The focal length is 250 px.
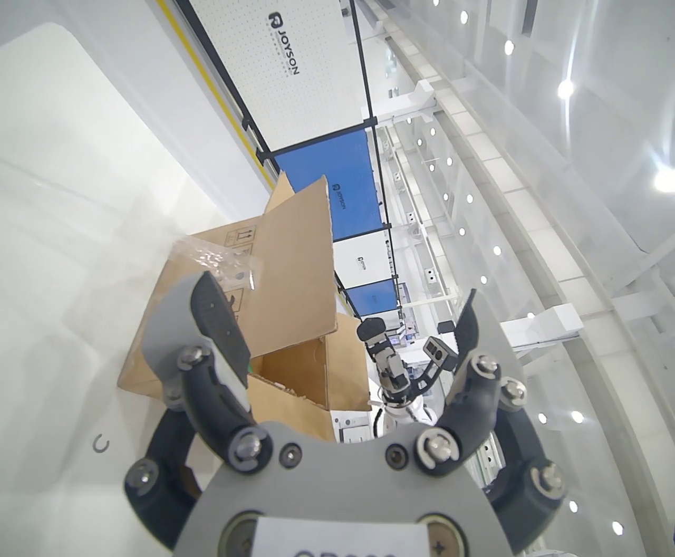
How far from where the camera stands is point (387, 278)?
439.8cm

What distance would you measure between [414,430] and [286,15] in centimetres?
240.6

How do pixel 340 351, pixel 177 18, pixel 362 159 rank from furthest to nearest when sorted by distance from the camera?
1. pixel 362 159
2. pixel 177 18
3. pixel 340 351

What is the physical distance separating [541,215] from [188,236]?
6097 millimetres

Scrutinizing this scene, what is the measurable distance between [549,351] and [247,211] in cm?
607.5

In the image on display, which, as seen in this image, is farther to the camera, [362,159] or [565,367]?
[565,367]

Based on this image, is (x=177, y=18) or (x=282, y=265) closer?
(x=282, y=265)

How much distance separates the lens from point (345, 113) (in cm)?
217.5

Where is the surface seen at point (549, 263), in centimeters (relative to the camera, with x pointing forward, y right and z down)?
(446.9, 376.0, -26.8)

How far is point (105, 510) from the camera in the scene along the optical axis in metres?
0.228

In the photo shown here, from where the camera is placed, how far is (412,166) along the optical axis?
7462mm

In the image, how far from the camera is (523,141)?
4758mm

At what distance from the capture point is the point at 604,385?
12.912 ft

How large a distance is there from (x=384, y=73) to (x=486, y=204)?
457.1 cm

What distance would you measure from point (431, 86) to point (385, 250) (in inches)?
193.65

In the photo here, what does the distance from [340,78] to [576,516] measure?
8142 millimetres

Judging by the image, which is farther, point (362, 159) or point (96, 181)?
point (362, 159)

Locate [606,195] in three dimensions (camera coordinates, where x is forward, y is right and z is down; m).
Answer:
(3.585, 4.076, -1.284)

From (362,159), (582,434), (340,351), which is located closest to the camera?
(340,351)

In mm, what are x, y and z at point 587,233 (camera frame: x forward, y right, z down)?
(4075, 4175, -768)

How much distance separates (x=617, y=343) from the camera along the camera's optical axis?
12.743 feet

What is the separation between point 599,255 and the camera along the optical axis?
3.955 m

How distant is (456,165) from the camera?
6.352 m
